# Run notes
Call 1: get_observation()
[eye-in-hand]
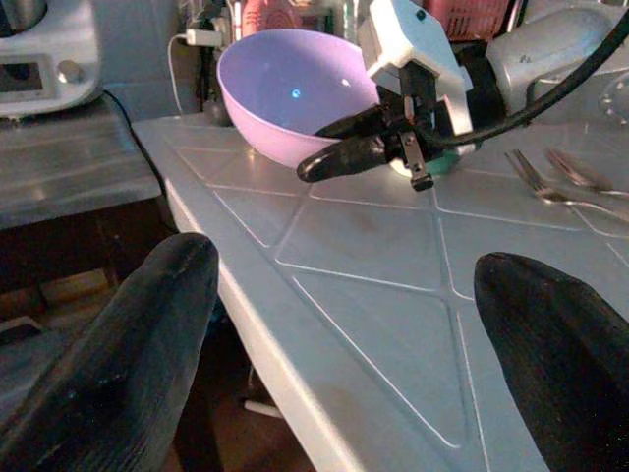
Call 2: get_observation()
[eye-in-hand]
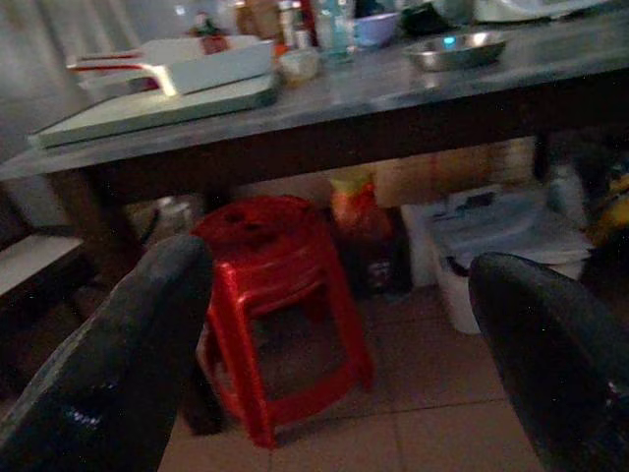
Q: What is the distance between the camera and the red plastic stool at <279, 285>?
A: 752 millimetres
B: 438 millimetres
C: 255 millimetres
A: A: 752 millimetres
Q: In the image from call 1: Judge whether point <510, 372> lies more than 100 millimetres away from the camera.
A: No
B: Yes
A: A: No
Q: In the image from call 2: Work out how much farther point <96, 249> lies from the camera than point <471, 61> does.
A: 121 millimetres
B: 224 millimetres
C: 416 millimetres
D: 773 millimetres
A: A: 121 millimetres
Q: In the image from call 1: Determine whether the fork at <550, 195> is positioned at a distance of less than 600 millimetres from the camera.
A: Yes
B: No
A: A: Yes
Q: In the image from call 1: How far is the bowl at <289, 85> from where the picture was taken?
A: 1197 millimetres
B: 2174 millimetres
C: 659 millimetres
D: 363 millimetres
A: D: 363 millimetres
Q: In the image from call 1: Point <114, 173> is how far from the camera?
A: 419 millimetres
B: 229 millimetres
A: A: 419 millimetres
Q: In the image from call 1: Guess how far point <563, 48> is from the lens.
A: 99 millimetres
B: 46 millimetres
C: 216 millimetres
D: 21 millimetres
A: C: 216 millimetres
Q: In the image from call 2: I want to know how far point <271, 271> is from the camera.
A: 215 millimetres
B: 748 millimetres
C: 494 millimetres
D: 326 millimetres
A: B: 748 millimetres
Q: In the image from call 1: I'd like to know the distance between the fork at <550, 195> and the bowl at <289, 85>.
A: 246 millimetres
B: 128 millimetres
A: A: 246 millimetres
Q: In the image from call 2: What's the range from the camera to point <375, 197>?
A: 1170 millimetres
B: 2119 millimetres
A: A: 1170 millimetres
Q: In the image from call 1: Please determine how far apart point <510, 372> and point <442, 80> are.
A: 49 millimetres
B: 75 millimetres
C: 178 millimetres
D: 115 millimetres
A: C: 178 millimetres
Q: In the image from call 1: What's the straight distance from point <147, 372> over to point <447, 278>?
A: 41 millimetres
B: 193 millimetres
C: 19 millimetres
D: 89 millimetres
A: B: 193 millimetres
